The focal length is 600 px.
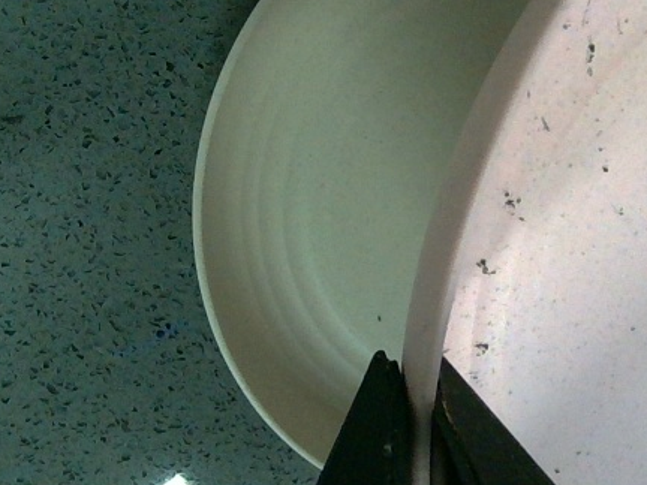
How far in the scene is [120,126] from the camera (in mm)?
191

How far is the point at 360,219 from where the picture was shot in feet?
0.680

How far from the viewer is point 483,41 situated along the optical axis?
203 millimetres

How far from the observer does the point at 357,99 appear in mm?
199

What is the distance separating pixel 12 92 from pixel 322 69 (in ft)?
0.310

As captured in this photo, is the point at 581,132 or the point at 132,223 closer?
the point at 581,132

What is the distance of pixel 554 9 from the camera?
0.256 feet

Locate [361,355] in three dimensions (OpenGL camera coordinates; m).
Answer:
(0.014, -0.041, -0.214)

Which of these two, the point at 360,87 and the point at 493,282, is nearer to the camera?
the point at 493,282

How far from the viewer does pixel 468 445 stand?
7.5 centimetres

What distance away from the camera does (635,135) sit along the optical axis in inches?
4.67

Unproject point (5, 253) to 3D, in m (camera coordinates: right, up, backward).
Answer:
(-0.099, -0.004, -0.190)

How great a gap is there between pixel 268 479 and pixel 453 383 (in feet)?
0.496

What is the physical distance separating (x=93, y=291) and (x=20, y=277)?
0.022 meters

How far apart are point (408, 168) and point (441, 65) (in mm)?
37

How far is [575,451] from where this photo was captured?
130 mm

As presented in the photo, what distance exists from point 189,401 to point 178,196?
0.234 ft

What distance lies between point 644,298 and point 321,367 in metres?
0.112

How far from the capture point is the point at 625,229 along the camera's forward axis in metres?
0.123

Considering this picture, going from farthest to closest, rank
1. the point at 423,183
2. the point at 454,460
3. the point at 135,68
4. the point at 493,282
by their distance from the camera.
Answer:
the point at 423,183 → the point at 135,68 → the point at 493,282 → the point at 454,460

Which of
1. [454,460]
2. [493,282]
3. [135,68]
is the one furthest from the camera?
[135,68]

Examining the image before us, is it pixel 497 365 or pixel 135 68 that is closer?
pixel 497 365

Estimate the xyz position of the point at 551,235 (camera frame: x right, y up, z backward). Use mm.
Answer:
(45, 1, -115)
